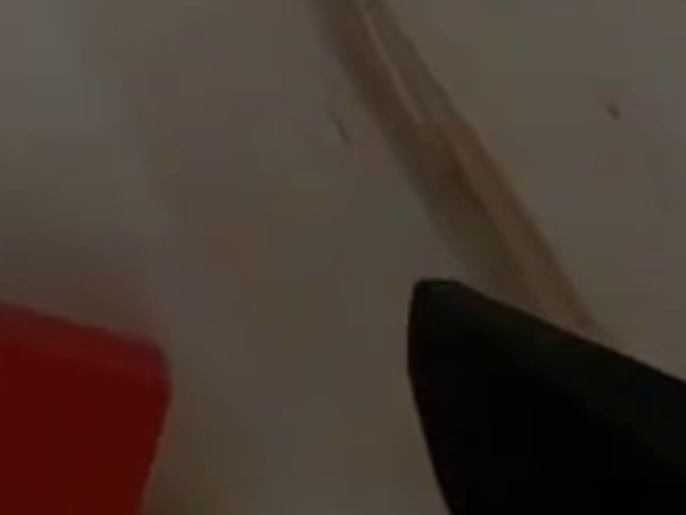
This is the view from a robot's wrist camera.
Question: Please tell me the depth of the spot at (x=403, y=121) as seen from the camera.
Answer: 17.2 centimetres

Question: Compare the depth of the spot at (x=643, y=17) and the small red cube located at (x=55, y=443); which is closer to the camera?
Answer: The small red cube located at (x=55, y=443)

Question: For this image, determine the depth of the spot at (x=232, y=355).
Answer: 17.1 centimetres

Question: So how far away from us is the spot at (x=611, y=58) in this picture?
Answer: 17.7 centimetres

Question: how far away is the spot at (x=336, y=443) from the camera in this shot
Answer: 17.5 centimetres

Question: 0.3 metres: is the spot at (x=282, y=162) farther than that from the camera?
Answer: No

